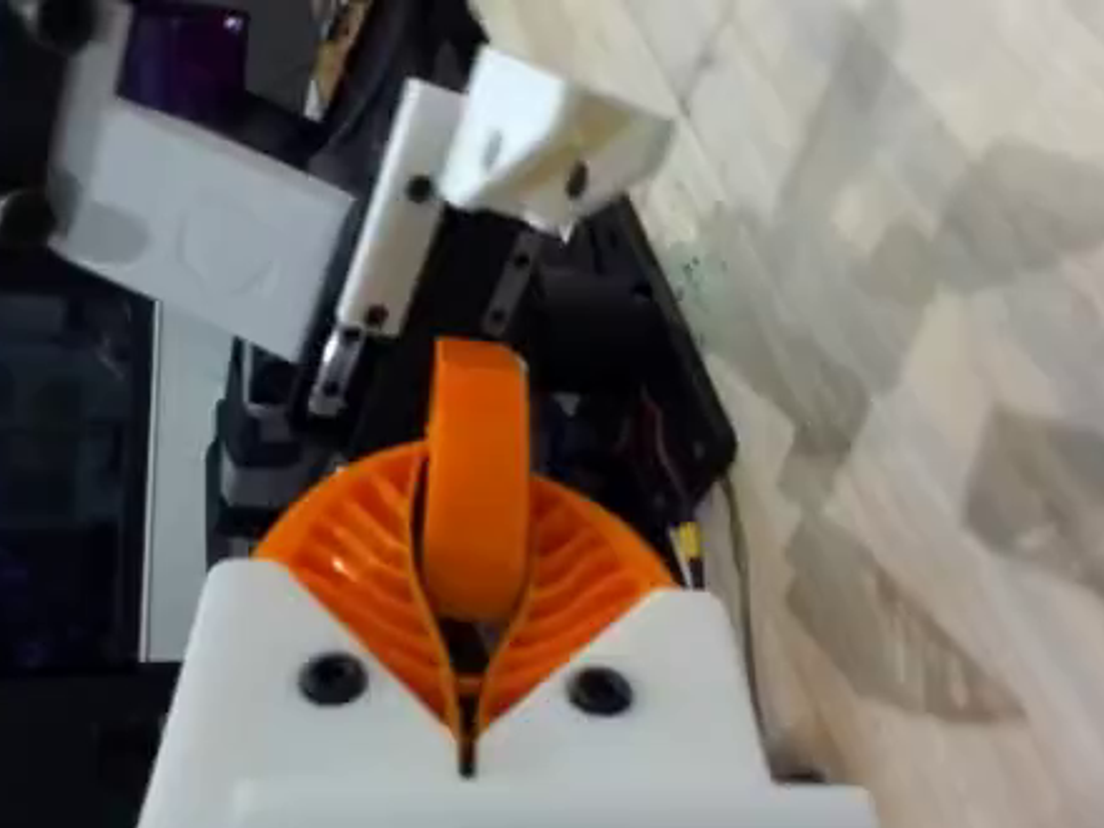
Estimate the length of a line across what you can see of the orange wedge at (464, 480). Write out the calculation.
True size ≈ 2.0 cm
Opposite edges: (426, 479), (529, 483)
Size in pixels = √((529 - 426)² + (483 - 479)²) = 103 px
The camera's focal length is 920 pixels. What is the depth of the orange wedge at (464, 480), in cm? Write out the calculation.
Distance = focal length × true size / size in pixels = 920 × 2.0 / 103 = 17.9 cm
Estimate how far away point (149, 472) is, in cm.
328.5
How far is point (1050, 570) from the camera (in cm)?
26.4
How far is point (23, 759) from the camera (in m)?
1.516
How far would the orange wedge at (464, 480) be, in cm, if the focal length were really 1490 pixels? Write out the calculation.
Distance = focal length × true size / size in pixels = 1490 × 2.0 / 103 = 28.9 cm
